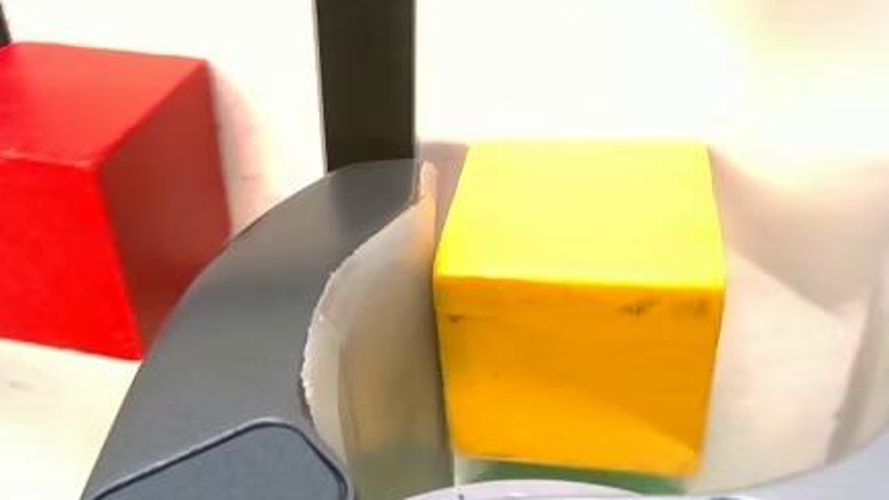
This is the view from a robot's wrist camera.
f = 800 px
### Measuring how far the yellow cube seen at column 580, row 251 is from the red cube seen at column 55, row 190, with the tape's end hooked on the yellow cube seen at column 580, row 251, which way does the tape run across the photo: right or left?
left

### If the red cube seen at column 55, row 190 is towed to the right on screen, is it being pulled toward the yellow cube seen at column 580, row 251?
yes

